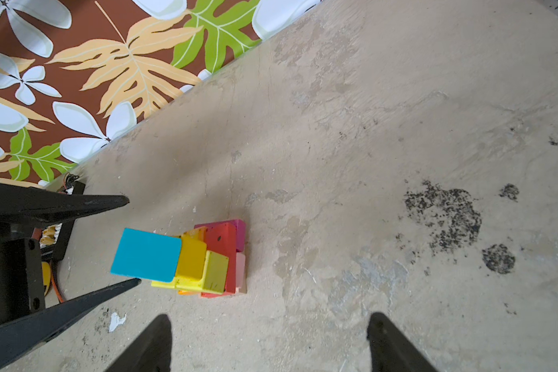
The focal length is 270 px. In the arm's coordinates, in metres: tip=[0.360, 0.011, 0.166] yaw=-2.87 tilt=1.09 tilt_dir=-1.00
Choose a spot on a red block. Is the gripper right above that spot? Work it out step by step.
Red block: pixel (221, 234)
Where the gripper would land: (362, 340)
Error right in the image ≈ -0.106 m
Error up in the image ≈ 0.084 m
Image right, in the arm's axes = (cos(yaw), sin(yaw)) = (cos(-2.87), sin(-2.87)) = (-0.963, -0.268)
Image up, in the arm's axes = (-sin(yaw), cos(yaw)) = (0.268, -0.963)
Move = error right × image right + error up × image up = -0.106 × (-0.963, -0.268) + 0.084 × (0.268, -0.963) = (0.125, -0.052) m
Goal = tip + move = (0.360, 0.011) + (0.125, -0.052) = (0.485, -0.041) m
Distance to move = √(0.125² + (-0.052)²) = 0.135 m
Lined up (within 0.02 m)? 0.135 ≥ 0.02, so no
